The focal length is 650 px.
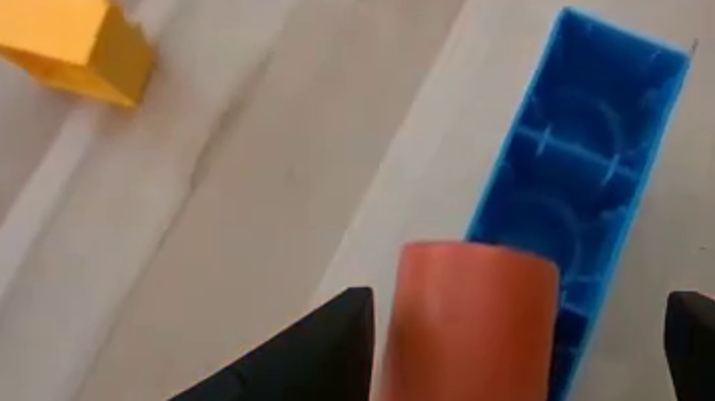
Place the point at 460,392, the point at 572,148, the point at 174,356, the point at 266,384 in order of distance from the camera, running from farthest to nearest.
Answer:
the point at 174,356 → the point at 572,148 → the point at 460,392 → the point at 266,384

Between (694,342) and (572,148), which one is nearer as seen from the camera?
(694,342)

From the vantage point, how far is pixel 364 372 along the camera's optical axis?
9.8 cm

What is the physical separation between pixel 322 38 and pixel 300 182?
0.05 m

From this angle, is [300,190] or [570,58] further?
[300,190]

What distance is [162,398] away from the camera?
0.639ft

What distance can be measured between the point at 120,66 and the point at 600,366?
168mm

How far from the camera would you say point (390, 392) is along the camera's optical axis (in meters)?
0.11

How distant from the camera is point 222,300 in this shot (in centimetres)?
19.9

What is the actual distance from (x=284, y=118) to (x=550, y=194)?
0.10m

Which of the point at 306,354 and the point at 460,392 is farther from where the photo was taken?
the point at 460,392

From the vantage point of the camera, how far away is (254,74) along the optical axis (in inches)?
8.42

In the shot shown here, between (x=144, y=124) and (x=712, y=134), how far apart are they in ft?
0.59

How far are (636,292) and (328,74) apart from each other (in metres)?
0.12

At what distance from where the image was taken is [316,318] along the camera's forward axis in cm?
9.4

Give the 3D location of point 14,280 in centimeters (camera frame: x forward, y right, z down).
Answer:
(20.9, -10.2, 2.4)

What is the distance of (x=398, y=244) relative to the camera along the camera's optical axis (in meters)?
0.20

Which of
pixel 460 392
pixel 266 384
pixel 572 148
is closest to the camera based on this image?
pixel 266 384

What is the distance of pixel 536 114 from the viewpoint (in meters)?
0.15

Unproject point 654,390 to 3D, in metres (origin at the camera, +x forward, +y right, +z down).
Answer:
(0.177, 0.086, 0.055)

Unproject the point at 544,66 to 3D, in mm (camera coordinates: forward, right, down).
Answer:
(144, 43, -31)

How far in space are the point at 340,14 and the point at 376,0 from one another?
13mm

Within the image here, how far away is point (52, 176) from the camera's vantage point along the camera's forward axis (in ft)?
0.70
